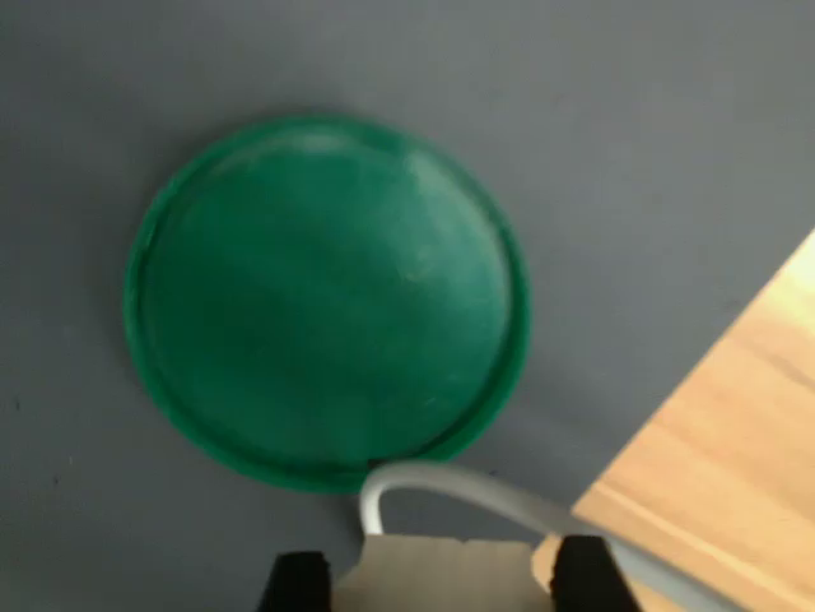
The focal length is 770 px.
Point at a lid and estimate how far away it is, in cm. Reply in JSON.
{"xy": [325, 298], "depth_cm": 17.2}
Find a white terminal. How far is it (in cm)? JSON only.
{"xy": [433, 566], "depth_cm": 10.2}
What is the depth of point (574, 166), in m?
0.167
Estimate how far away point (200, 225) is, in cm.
16.6
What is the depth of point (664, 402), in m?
0.187
